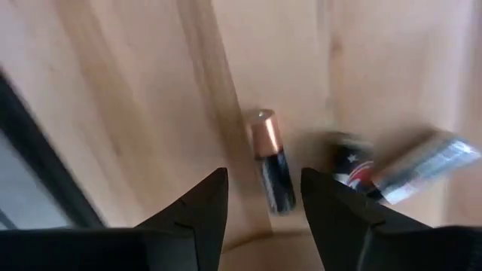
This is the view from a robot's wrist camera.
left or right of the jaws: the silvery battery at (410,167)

right

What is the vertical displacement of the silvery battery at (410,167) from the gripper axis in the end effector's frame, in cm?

0.6 up

